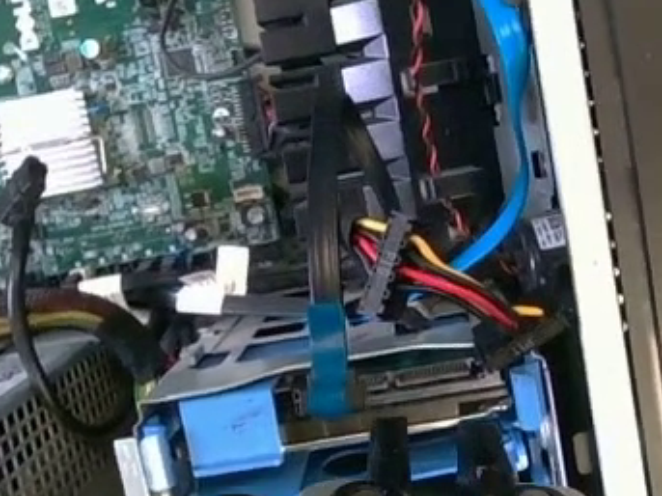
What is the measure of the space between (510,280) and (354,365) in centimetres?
6.5

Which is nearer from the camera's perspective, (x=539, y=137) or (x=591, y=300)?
(x=591, y=300)

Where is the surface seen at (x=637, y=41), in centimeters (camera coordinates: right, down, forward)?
(7.4, -5.0, 17.7)

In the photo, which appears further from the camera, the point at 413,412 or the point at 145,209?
the point at 145,209

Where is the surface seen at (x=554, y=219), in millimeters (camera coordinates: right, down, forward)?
(66, -9, 220)

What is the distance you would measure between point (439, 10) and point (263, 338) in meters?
0.126

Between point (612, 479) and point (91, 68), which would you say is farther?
point (91, 68)

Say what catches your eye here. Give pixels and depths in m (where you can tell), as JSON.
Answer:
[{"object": "disk", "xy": [242, 427], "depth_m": 0.215}, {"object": "motherboard", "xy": [49, 51], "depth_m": 0.344}, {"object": "blue flat cable", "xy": [508, 49]}, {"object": "grey case wall", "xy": [628, 147], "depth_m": 0.182}]

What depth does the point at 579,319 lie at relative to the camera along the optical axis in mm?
189

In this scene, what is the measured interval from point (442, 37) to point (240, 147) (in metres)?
0.127

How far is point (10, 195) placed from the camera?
0.297 meters

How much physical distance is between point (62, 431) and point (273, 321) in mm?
90

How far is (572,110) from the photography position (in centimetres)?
18.2

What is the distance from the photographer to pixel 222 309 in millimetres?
287

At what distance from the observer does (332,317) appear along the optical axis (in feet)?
0.559

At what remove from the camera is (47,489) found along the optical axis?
0.275 meters

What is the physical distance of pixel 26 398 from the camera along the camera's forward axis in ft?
0.898

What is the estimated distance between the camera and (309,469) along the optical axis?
242 millimetres
